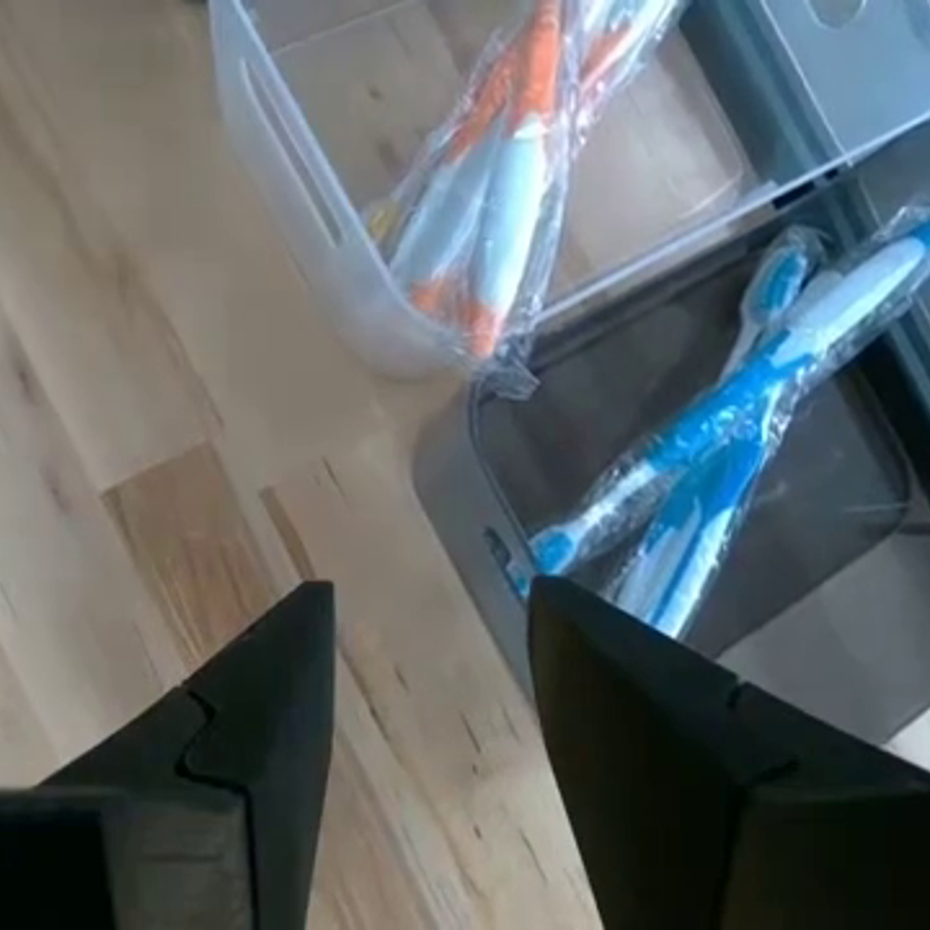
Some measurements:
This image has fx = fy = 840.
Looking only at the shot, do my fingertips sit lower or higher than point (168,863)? Higher
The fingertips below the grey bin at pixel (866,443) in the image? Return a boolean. True
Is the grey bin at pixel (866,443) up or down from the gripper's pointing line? Down
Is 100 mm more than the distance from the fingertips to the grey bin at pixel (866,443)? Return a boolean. False
